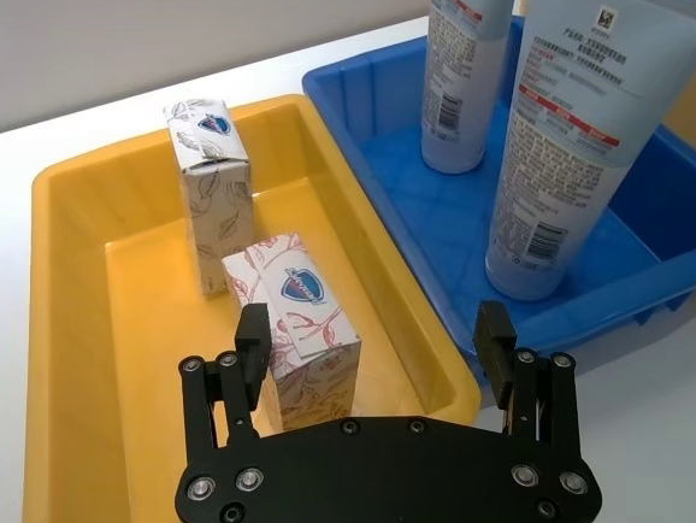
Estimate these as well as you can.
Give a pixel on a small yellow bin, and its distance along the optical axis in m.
<81, 339>, 0.25m
